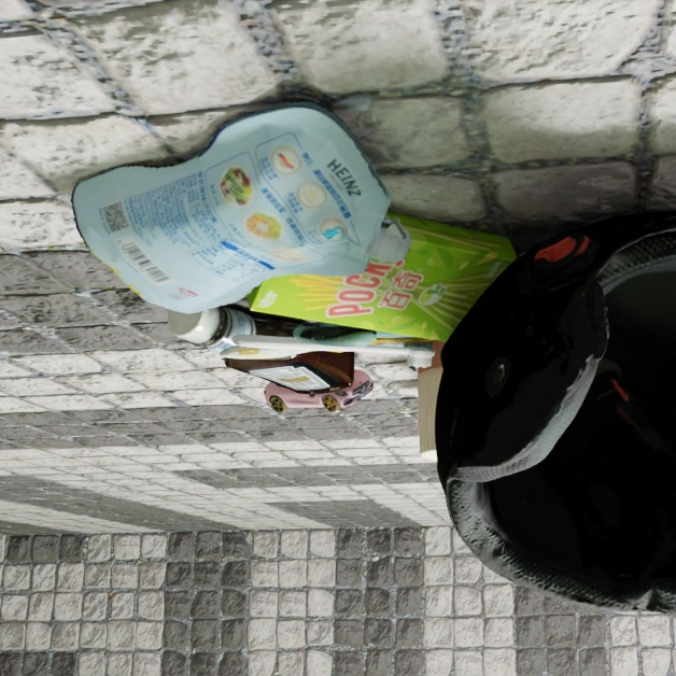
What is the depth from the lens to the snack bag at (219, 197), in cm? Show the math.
Edges: (103, 264), (368, 158)
Actual size across the view ~ 15.7 cm
Size in pixels = sqrt((368 - 103)**2 + (264 - 158)**2) = 285 px
Focal length ~ 990 px
Distance from the camera = focal length * actual size / size in pixels = 990 * 15.7 / 285 = 54.5 cm
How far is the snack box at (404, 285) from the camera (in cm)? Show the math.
Edges: (248, 306), (515, 255)
Actual size across the view ~ 17.4 cm
Size in pixels = sqrt((515 - 248)**2 + (306 - 255)**2) = 272 px
Distance from the camera = focal length * actual size / size in pixels = 990 * 17.4 / 272 = 63.3 cm
